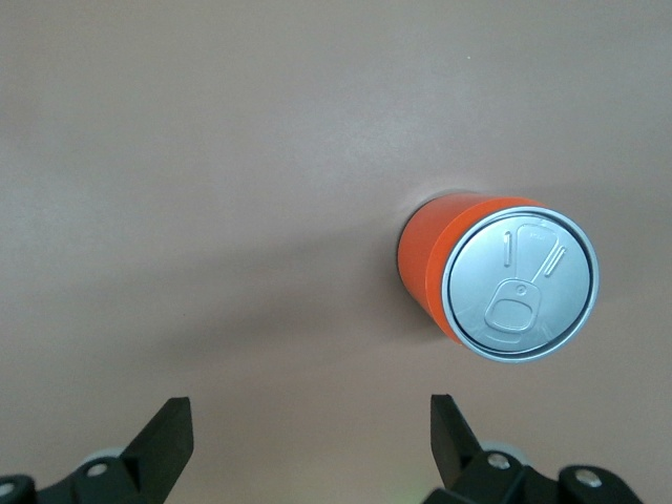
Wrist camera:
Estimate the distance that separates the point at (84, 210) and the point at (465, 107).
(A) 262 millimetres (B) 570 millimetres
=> B
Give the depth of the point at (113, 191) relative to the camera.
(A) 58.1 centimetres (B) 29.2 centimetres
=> A
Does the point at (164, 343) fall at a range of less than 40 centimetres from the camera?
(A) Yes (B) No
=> B
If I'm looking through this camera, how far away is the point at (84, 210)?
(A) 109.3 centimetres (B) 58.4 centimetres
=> B
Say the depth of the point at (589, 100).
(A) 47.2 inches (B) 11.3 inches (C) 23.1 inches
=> C
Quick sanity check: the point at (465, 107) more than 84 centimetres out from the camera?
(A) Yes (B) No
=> B
